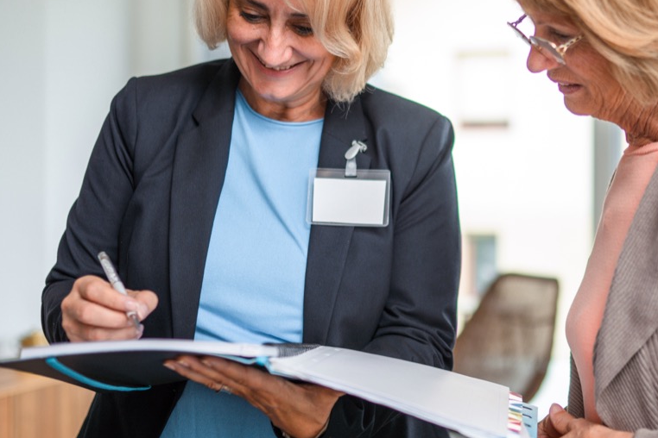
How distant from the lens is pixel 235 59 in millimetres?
1477

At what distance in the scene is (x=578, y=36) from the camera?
1.08 meters

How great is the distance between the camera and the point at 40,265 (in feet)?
16.0

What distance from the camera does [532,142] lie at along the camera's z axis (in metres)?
5.13

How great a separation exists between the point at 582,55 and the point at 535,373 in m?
3.06

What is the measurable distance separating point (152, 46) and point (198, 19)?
4373 millimetres

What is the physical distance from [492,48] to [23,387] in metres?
2.98

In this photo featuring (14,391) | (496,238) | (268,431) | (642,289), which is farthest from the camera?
(496,238)

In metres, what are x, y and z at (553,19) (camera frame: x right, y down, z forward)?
(0.27, -0.24, 1.09)

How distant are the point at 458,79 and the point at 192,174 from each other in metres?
4.05

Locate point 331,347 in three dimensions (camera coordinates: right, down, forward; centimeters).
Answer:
(0, 17, 123)

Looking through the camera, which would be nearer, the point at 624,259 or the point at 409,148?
the point at 624,259

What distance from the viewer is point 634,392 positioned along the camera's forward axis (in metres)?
1.03

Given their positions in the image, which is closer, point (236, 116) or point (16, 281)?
point (236, 116)

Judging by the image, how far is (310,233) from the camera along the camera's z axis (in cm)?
140

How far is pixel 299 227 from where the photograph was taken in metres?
1.41

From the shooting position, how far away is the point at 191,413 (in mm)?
1405

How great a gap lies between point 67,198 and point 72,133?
359 millimetres

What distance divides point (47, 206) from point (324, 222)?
3.98 meters

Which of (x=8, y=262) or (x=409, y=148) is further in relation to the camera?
(x=8, y=262)

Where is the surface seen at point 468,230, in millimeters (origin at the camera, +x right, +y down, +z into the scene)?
(806, 68, 5340)

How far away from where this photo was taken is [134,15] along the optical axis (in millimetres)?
5748

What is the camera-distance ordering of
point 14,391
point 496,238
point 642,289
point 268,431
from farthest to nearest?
point 496,238
point 14,391
point 268,431
point 642,289
